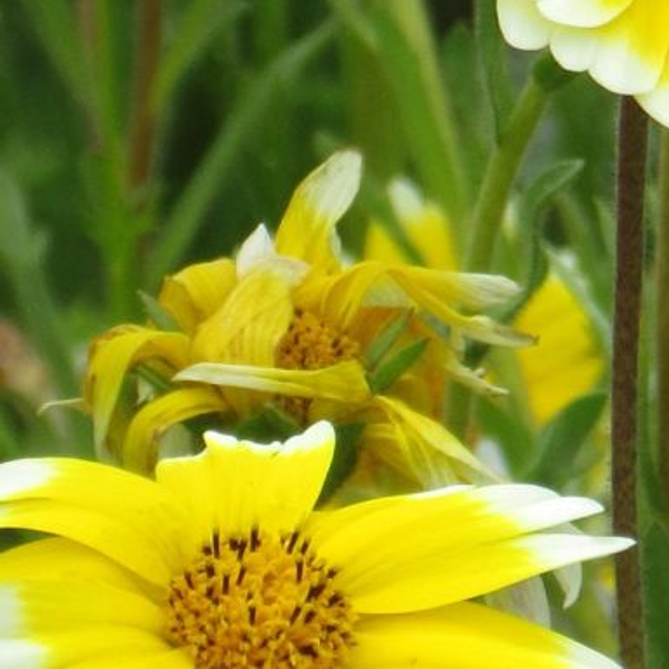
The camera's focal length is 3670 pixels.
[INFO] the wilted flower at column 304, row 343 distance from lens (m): 0.274
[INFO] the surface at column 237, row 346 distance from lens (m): 0.268
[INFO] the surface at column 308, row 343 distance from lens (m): 0.274
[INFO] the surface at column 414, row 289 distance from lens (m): 0.271
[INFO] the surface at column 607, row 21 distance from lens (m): 0.254
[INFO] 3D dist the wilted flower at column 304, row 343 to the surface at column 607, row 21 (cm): 3.9
